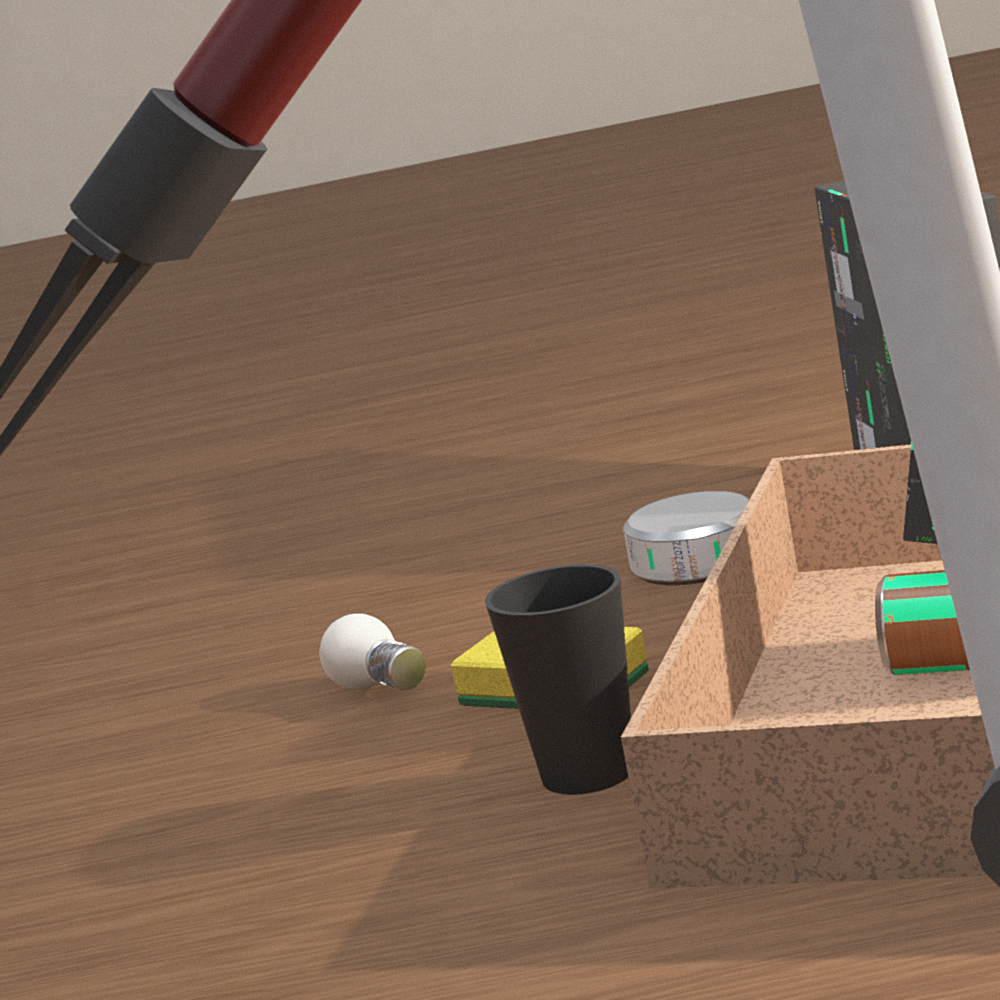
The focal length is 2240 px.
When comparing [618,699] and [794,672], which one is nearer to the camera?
[618,699]

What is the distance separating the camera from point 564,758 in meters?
1.115

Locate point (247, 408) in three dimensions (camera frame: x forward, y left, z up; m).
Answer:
(2.088, 0.235, 0.085)

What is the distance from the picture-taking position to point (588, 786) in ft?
3.672

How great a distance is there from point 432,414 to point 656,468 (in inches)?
13.30

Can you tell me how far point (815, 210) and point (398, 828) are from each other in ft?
4.944

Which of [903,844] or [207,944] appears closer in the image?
[903,844]

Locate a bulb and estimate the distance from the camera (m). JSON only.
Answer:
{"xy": [368, 655], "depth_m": 1.288}

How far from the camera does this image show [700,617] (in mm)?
1122

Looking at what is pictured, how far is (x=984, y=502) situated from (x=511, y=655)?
0.425 metres

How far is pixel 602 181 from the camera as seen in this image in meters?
2.975

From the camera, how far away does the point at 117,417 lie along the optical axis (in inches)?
84.94

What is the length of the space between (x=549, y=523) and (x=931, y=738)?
2.102 feet

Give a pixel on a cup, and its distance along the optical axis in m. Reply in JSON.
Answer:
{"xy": [567, 671], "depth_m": 1.095}

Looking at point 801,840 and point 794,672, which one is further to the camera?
point 794,672

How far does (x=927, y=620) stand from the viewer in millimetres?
1148

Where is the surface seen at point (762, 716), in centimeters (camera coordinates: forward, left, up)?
(116.4, -13.6, -11.3)

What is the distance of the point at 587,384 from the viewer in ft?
6.326

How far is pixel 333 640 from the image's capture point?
1.303 metres
